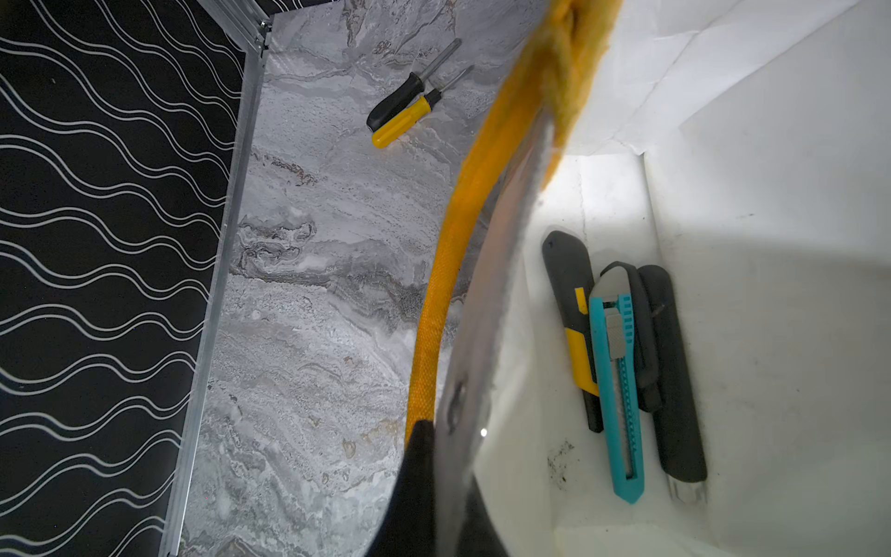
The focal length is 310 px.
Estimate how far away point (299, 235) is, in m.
0.364
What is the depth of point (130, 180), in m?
0.334
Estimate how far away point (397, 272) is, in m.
0.326
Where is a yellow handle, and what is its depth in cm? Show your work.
Position in the image: (403, 120)
Edges: (374, 144), (427, 102)
Span in pixels = √((427 - 374)² + (144 - 102)²) = 68 px
Real span ≈ 7.4 cm
Distance from the camera = focal length · real span / span in pixels = 310 · 7.4 / 68 = 33.7 cm
